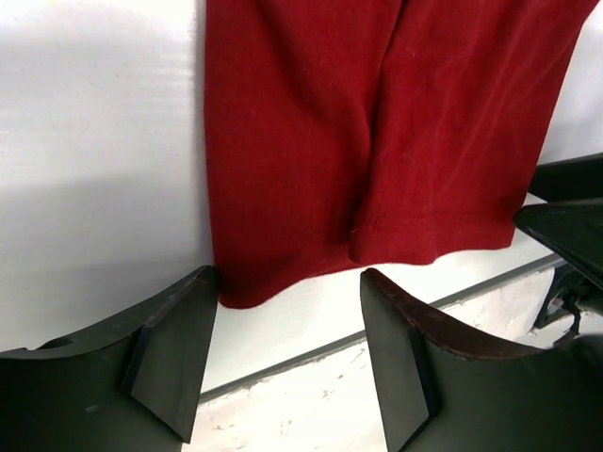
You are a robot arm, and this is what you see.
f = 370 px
- Point x=419, y=369 and point x=541, y=280: how much farther off is the second one? Answer in a sentence.
- Behind point x=419, y=369, at a greater camera distance, sits point x=541, y=280, by 27.1cm.
- depth of point x=563, y=295
Answer in a sentence.
- The image puts point x=563, y=295 at a depth of 37.8cm.
- If I'm looking through this camera, how far away is point x=313, y=18? Answer in a sentence.
- The z-distance from the camera to point x=313, y=18 is 12.0cm.
- What depth does the camera see point x=396, y=281 at? Answer in a sentence.
- Point x=396, y=281 has a depth from the camera of 22.2cm.
